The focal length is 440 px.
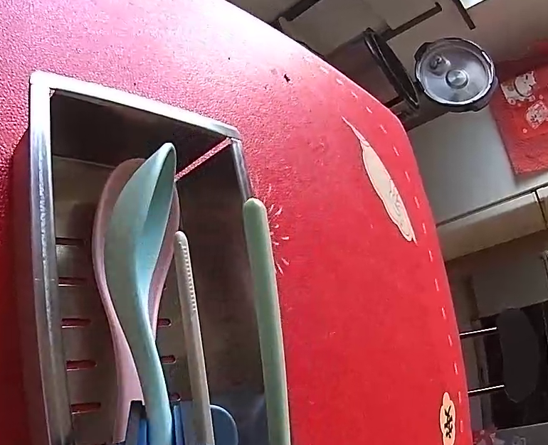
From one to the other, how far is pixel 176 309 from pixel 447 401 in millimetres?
366

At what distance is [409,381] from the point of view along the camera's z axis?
345mm

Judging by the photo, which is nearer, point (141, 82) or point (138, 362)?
point (138, 362)

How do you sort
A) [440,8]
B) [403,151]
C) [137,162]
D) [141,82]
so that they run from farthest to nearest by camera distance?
[440,8] > [403,151] > [141,82] > [137,162]

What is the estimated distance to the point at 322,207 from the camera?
31.7 cm

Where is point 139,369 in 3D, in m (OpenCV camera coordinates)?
(-0.034, 0.038, 0.105)

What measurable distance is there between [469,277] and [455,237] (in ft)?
5.624

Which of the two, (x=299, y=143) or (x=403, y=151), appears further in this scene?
(x=403, y=151)

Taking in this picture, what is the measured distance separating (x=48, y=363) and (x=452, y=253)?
207.8cm

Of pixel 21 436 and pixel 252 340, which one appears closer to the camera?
pixel 21 436

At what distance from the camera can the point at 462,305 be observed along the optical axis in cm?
300.8

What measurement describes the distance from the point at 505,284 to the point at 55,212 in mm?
3541

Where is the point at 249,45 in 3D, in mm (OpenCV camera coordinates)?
(-12, -142, 332)

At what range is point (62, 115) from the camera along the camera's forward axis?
14.0 cm

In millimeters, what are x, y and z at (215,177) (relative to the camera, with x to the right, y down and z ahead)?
(-25, -20, 192)

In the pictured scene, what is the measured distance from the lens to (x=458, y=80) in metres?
1.291

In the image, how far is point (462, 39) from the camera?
1.273m

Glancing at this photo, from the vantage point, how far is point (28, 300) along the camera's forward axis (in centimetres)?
11.9

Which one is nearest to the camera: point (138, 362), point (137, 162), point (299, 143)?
point (138, 362)

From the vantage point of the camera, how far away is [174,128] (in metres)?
0.173

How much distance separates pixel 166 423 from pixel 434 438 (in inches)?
13.95

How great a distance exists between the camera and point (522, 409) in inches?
113.07

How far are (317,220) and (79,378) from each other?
20.3cm
